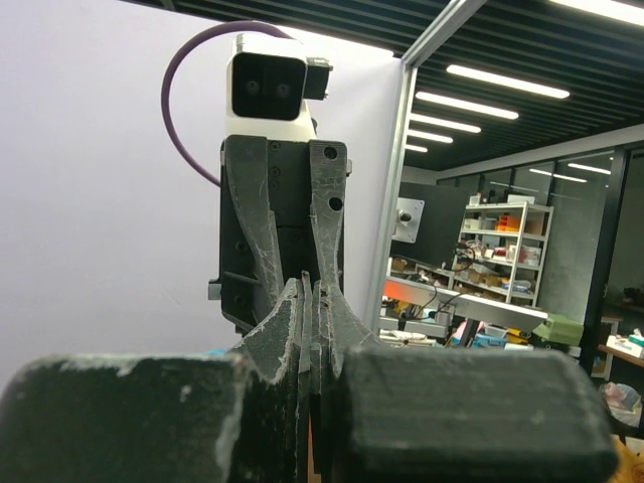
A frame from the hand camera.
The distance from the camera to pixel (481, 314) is 40.3 inches.
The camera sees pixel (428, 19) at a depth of 107.5 inches.
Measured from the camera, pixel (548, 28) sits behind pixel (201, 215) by 77.7 inches.
